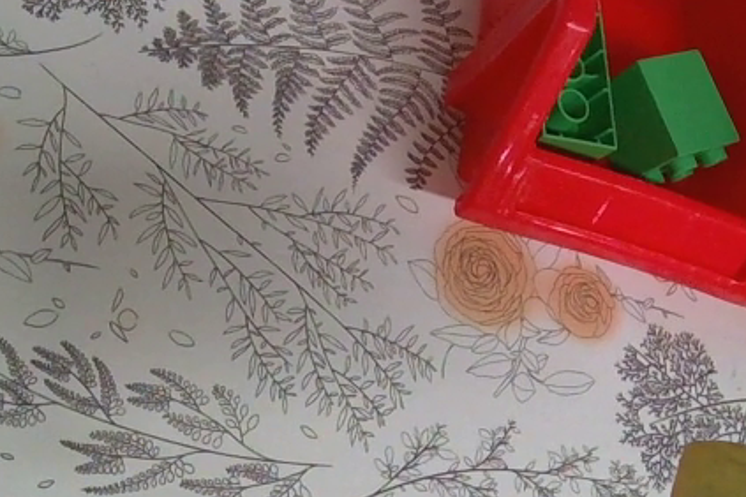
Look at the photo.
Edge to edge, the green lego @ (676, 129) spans four centimetres.
